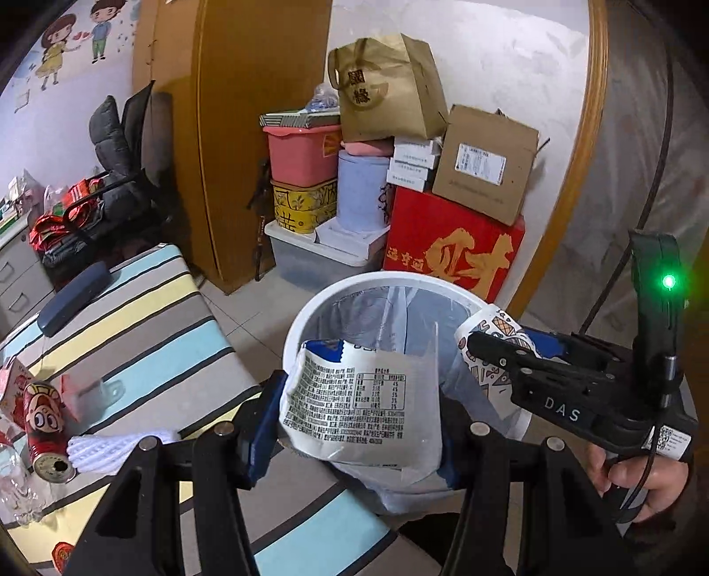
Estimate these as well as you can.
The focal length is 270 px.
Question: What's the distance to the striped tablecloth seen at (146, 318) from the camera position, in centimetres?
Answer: approximately 24cm

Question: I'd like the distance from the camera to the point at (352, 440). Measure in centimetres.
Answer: approximately 8cm

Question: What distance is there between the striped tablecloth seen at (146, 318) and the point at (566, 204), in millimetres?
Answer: approximately 977mm

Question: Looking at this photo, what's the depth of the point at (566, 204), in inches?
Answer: approximately 23in

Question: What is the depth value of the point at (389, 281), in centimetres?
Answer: approximately 31cm

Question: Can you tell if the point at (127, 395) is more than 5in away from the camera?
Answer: yes

